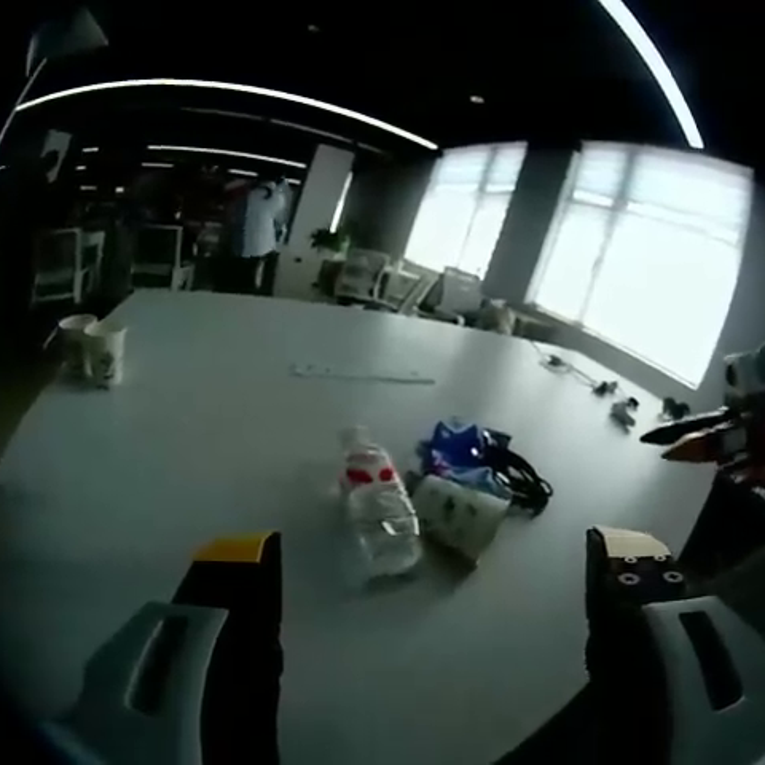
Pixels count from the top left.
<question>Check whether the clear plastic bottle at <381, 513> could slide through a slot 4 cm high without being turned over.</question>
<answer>nope</answer>
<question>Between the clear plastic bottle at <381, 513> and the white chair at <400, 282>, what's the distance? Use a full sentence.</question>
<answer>Between the clear plastic bottle at <381, 513> and the white chair at <400, 282>, the distance is 331.4 cm.</answer>
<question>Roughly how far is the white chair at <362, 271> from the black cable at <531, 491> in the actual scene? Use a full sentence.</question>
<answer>The straight-line distance between the white chair at <362, 271> and the black cable at <531, 491> is 325.2 cm.</answer>
